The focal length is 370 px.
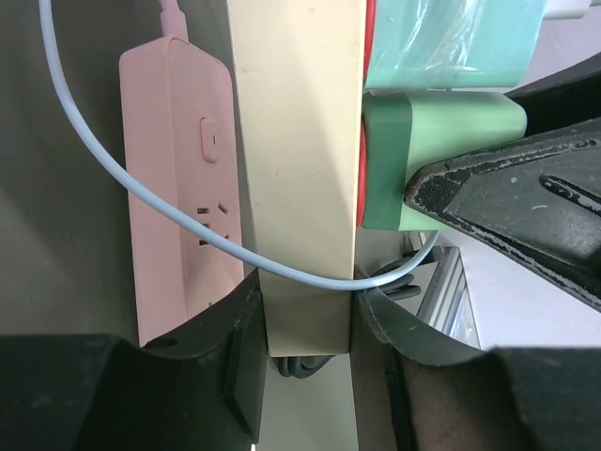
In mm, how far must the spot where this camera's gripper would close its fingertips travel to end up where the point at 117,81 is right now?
113

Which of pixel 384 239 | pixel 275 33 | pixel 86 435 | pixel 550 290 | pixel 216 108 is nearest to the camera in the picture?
pixel 86 435

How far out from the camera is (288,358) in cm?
22.4

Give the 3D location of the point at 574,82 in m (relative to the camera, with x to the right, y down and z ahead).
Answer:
(0.086, -0.046, 0.115)

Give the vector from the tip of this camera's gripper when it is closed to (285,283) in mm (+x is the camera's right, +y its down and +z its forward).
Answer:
(-7, -2, -36)

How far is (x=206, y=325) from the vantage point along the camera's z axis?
0.09m

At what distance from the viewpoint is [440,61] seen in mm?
93

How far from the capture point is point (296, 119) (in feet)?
0.29

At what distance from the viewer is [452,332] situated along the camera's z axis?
1.724 ft

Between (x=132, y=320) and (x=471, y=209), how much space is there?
141mm

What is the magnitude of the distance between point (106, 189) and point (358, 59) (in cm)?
11.7

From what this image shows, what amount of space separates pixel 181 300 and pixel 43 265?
5.0 cm

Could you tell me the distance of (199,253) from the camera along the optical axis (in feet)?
0.50

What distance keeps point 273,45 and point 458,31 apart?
0.153ft

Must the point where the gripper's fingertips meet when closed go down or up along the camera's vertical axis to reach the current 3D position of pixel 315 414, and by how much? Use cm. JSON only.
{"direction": "down", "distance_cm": 11.7}

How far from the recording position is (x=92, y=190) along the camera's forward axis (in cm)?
14.5

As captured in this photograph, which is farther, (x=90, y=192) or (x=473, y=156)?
(x=90, y=192)

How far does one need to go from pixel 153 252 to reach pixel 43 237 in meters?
0.04

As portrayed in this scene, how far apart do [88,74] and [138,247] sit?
2.90 inches

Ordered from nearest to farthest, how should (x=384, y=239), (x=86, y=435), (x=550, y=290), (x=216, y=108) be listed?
1. (x=86, y=435)
2. (x=216, y=108)
3. (x=384, y=239)
4. (x=550, y=290)

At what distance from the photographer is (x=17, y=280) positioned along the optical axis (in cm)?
12.5

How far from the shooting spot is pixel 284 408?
23.6cm

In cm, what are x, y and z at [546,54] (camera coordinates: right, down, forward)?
(25.3, -18.0, 38.0)

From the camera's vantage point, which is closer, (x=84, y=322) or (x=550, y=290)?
(x=84, y=322)

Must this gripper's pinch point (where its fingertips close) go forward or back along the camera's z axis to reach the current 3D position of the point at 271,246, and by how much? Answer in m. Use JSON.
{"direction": "back", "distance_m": 0.045}

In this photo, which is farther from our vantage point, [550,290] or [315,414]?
[550,290]

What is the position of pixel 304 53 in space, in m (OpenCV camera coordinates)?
(0.000, -0.039, 0.082)
